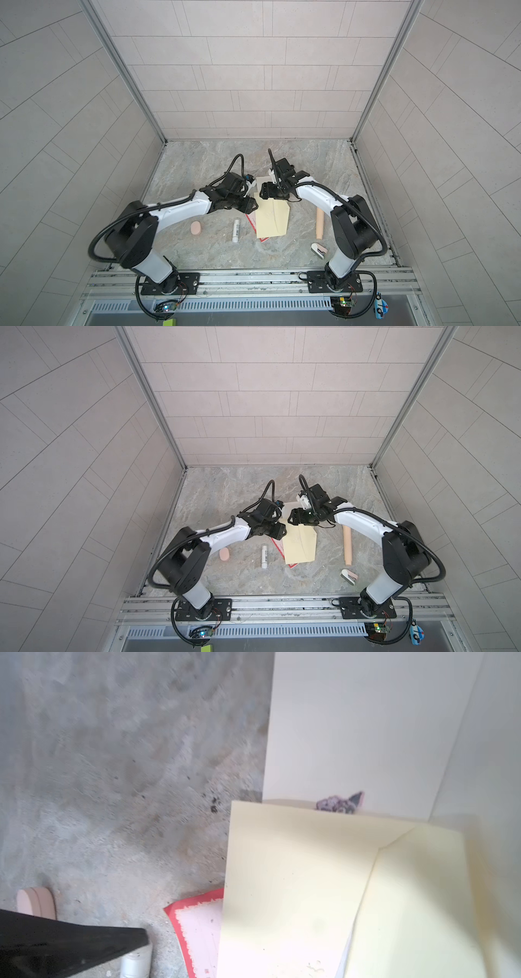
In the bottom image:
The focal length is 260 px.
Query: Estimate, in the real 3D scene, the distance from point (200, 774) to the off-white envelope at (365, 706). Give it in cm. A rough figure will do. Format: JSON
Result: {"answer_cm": 12}
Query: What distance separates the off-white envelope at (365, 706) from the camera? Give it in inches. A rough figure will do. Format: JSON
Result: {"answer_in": 6}
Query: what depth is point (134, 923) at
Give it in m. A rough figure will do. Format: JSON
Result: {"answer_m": 0.23}
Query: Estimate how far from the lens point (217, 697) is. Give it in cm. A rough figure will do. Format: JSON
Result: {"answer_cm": 20}
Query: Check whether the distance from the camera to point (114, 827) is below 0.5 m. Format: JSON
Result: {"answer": true}
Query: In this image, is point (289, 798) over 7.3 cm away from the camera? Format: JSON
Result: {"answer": true}
